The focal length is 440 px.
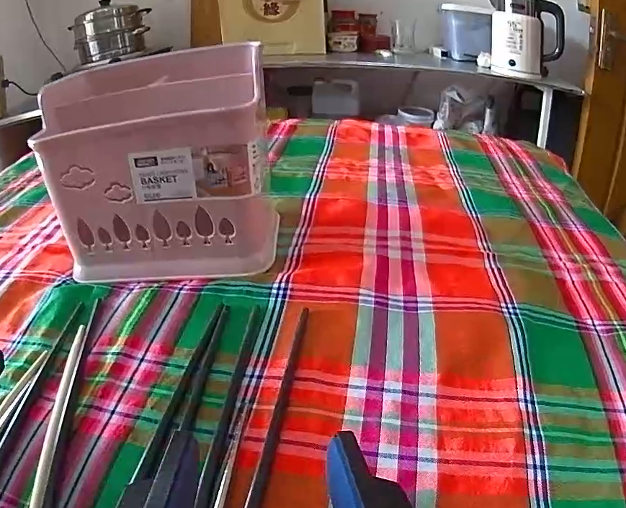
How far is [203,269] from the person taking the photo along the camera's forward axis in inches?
11.15

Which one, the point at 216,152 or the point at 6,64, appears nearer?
the point at 216,152

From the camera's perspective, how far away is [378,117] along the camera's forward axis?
154.5 centimetres

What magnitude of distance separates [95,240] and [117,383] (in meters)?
0.113

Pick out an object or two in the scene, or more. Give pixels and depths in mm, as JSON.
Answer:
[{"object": "counter", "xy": [407, 64], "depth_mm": 1111}, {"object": "pink utensil basket", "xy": [161, 189], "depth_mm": 255}, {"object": "kettle", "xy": [525, 30], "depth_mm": 967}, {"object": "paper bag", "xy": [269, 6], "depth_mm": 1189}, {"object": "steamer pot", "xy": [107, 30], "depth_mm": 1195}]

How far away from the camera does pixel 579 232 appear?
33.6 cm

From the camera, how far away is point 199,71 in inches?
11.87

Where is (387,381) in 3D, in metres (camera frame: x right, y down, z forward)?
(0.036, 0.060, 0.205)

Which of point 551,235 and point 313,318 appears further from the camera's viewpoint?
point 551,235

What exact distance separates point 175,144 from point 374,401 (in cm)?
17.4

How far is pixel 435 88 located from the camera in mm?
1469

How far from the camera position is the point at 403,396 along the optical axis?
196 millimetres

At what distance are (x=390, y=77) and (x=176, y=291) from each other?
4.732 ft

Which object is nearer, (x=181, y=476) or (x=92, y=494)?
(x=181, y=476)

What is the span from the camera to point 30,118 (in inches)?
46.95

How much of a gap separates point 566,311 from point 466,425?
0.119 metres

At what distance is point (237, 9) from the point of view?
119.1 cm

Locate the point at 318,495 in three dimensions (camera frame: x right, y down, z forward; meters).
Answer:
(0.004, 0.093, 0.155)
